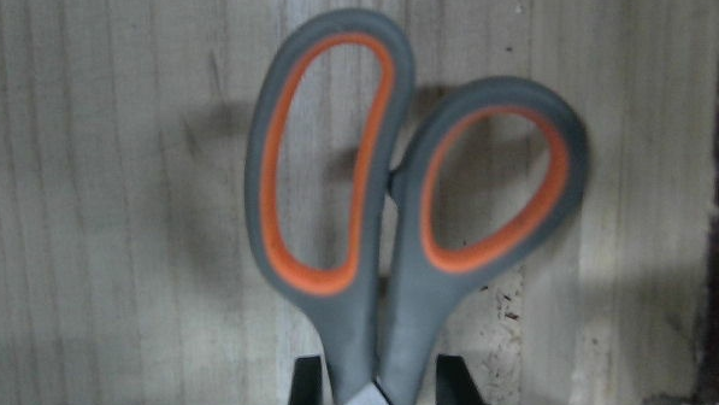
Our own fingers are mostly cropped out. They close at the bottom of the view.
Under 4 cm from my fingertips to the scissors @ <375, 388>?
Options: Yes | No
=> Yes
